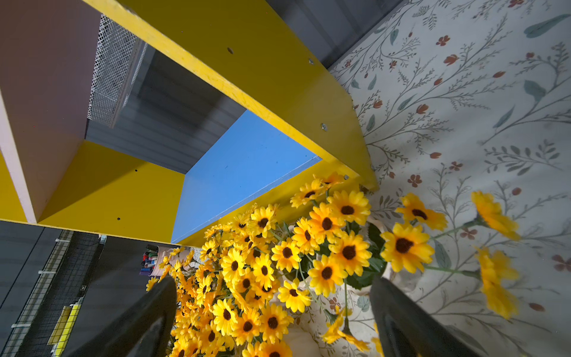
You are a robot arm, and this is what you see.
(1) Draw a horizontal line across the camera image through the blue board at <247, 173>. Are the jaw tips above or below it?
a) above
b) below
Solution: b
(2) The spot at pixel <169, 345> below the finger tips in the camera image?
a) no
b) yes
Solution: b
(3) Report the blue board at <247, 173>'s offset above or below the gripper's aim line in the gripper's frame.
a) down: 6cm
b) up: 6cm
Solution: a
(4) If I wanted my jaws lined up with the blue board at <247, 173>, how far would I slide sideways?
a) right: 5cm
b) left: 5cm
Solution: b
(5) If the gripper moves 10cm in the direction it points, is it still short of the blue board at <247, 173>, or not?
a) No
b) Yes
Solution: b
